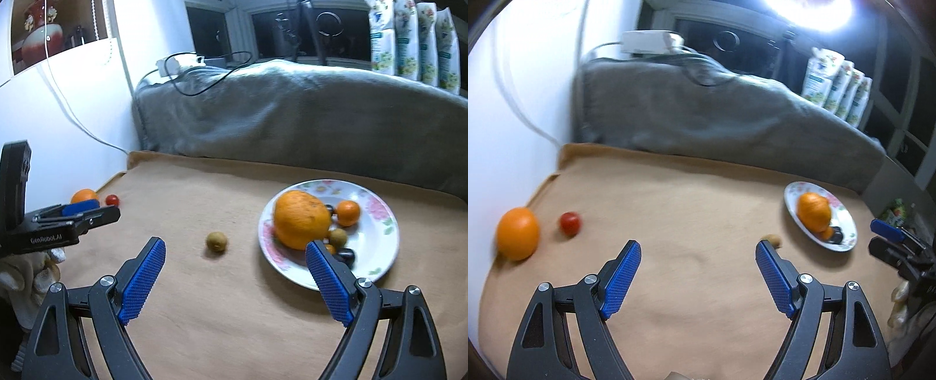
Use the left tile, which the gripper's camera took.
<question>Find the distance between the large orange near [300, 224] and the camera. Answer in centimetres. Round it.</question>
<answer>20 centimetres.</answer>
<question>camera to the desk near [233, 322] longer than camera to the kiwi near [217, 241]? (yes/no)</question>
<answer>no</answer>
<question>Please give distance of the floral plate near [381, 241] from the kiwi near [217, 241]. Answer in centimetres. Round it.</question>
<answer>Looks like 21 centimetres.</answer>
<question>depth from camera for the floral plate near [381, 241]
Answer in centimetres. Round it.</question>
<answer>The depth is 19 centimetres.</answer>
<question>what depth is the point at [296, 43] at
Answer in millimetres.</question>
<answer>It's 315 millimetres away.</answer>
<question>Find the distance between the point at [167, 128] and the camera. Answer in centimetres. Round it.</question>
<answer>That's 46 centimetres.</answer>
